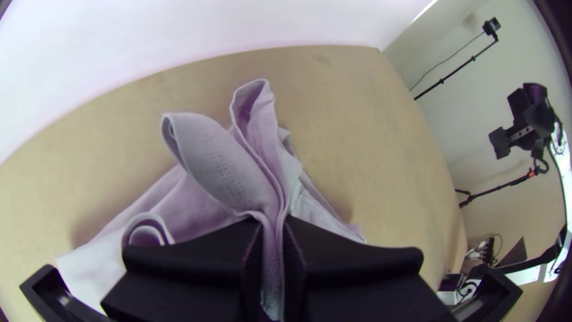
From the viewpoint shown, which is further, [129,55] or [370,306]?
[129,55]

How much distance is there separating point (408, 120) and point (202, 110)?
0.469 meters

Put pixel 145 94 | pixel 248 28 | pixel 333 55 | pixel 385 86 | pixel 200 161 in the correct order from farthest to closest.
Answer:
pixel 385 86, pixel 333 55, pixel 248 28, pixel 145 94, pixel 200 161

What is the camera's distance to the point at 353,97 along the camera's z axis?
0.357 meters

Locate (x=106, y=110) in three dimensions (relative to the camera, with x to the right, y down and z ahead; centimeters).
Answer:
(-20.9, -6.7, 18.9)

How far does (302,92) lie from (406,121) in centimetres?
30.0

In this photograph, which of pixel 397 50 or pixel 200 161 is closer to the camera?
pixel 200 161

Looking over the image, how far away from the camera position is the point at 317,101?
0.316 meters

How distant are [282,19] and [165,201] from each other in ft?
1.067

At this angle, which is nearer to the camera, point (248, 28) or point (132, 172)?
point (132, 172)

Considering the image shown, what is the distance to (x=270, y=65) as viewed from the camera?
0.999 feet

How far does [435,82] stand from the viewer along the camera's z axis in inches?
38.39

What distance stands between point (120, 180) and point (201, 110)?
0.423 feet

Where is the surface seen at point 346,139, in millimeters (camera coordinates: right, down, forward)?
(118, -39, 315)

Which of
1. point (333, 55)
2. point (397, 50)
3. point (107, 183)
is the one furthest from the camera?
point (397, 50)

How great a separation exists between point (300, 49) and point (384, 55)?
1.160 ft

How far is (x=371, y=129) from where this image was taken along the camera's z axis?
351 millimetres

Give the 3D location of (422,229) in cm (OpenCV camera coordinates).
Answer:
(31.7, 14.0, 33.7)

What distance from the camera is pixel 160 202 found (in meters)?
0.176

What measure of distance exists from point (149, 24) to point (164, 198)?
20.3 centimetres

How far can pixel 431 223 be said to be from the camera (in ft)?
1.177

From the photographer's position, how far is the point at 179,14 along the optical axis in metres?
0.183

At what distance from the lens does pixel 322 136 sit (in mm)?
296
